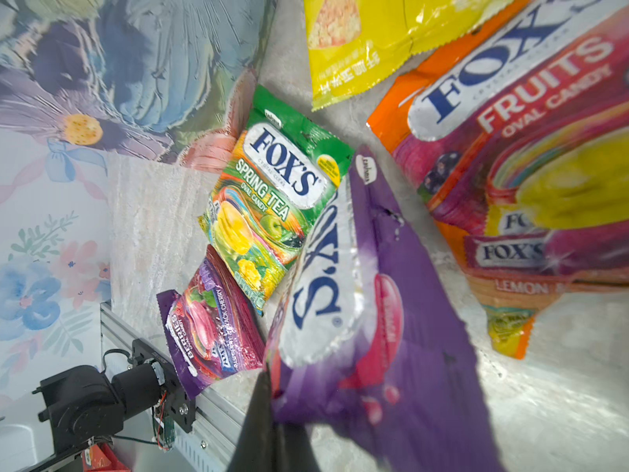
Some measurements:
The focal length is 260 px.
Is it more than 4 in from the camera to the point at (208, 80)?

Yes.

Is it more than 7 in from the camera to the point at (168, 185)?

Yes.

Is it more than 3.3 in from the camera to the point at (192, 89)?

Yes.

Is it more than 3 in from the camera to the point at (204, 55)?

Yes.

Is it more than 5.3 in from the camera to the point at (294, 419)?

No.

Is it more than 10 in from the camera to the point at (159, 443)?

Yes.

